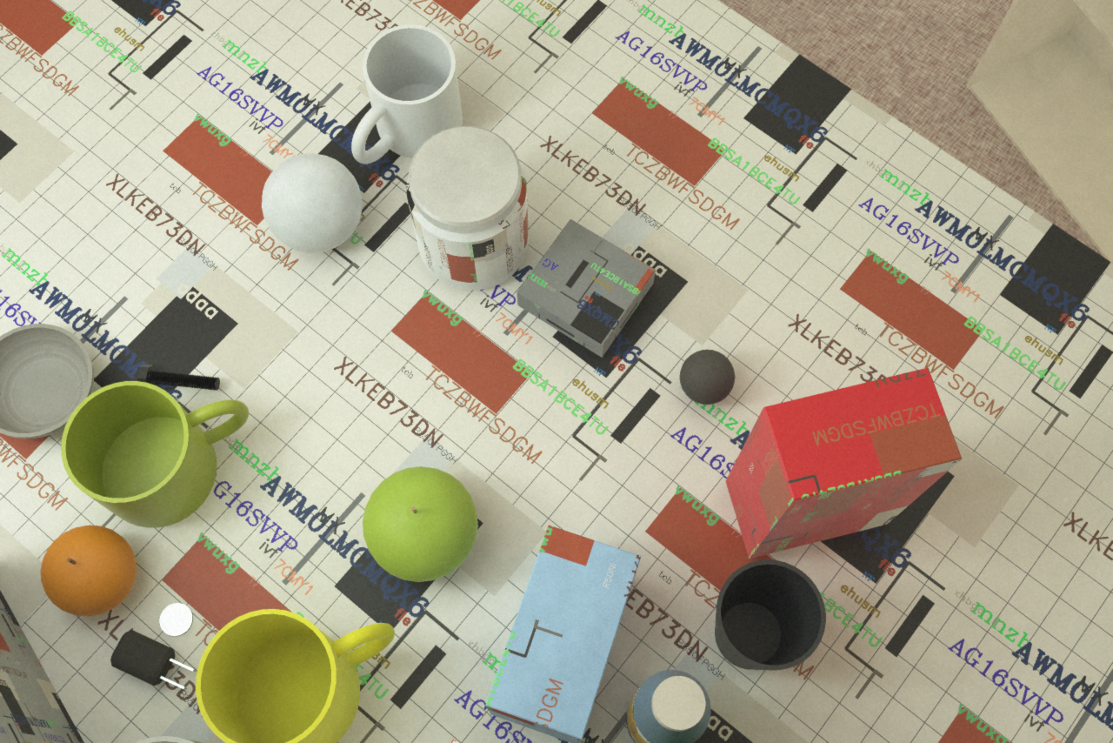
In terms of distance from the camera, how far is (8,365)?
0.92 m

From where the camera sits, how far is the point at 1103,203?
5.900ft

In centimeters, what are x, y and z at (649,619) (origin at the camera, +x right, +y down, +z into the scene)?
(6.5, 17.2, 87.3)

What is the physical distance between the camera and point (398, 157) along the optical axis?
99.3 cm

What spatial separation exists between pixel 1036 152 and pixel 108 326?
138.5 centimetres

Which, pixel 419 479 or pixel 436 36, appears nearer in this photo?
pixel 419 479

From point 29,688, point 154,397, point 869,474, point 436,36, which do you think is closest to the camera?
point 869,474

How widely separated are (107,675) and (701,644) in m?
0.41

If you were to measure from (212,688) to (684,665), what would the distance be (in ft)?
1.02

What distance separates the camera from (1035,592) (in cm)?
88.0

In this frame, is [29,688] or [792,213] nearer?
[29,688]

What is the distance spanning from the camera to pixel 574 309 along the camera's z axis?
0.92 m

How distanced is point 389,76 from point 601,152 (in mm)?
176

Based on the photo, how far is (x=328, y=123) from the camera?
39.48 inches

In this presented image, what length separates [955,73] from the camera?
1.88 metres

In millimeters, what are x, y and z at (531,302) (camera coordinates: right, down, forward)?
(-18, -51, 926)

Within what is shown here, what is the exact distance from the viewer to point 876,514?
0.84 meters
